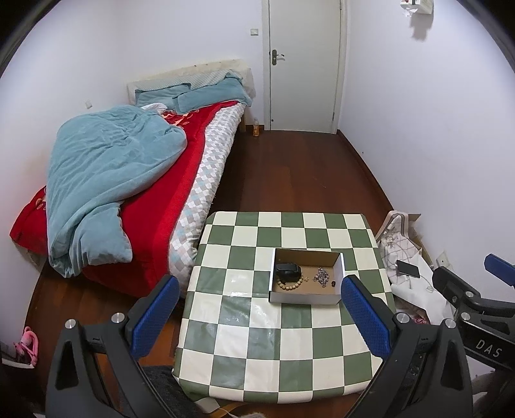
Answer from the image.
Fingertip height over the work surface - 0.353 m
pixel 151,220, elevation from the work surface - 0.055 m
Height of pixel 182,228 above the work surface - 0.019 m
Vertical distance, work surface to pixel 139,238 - 0.053 m
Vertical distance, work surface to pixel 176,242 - 0.020 m
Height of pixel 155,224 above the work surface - 0.053 m
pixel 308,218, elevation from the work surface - 0.000 m
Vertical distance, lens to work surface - 0.471 m
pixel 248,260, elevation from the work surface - 0.000 m
